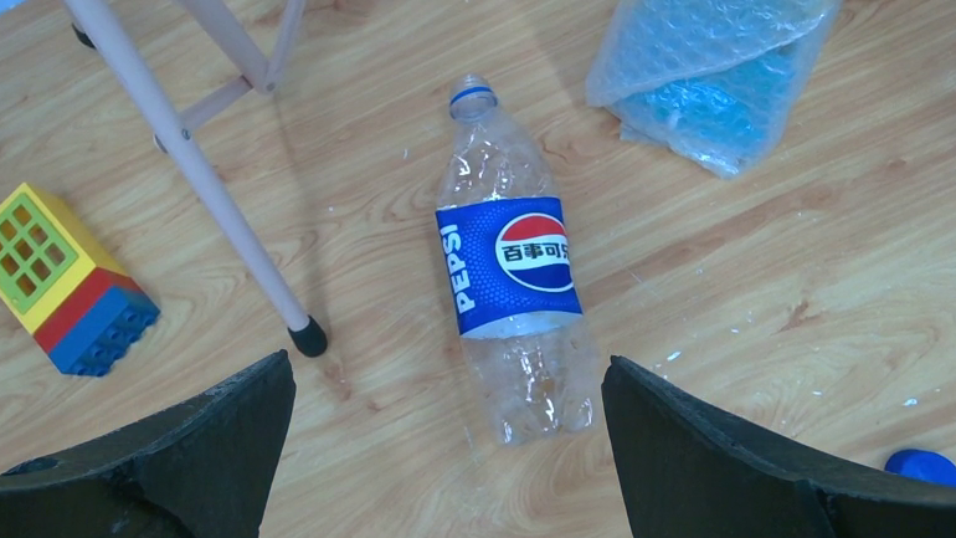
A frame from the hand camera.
Q: Would choosing the blue cap at column 920, row 465 be an error if the request was for whichever of the blue cap at column 920, row 465 and the bottle at column 529, row 347 is further left in the image?
A: yes
Q: Suppose the blue cap at column 920, row 465 stays put and the bottle at column 529, row 347 gets nudged away from it. Seen from the camera, does the bottle at column 529, row 347 slide right or left?
A: left
